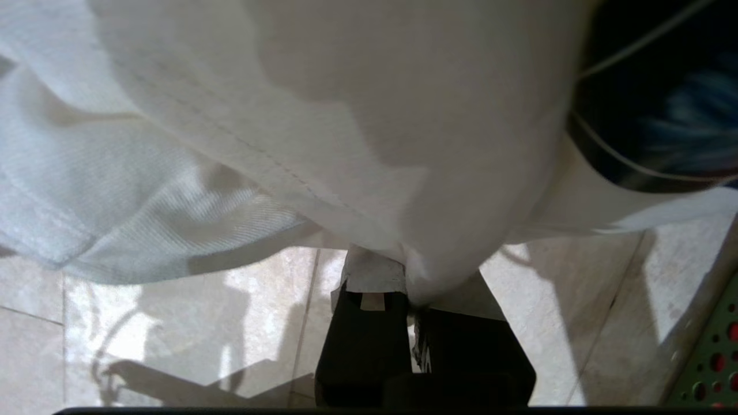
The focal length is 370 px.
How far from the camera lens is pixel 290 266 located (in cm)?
44.7

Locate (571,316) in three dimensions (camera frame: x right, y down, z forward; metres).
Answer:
(0.229, 0.122, 0.412)

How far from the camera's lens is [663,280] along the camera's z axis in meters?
0.389

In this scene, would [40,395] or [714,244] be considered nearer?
[714,244]

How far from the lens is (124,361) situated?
52.0cm

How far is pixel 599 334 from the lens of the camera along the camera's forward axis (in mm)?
412

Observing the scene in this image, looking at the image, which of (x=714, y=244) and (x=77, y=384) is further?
(x=77, y=384)

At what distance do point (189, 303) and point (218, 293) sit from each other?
0.045m

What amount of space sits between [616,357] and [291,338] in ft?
1.259

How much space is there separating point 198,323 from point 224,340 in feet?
0.134

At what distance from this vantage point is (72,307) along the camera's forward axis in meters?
0.509

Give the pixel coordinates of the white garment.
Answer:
(322, 115)

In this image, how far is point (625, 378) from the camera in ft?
1.376

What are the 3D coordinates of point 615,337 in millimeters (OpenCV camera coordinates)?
(279, 146, 410)

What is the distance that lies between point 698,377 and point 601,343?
87 mm

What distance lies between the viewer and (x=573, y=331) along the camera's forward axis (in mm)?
416

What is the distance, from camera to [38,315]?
20.52 inches
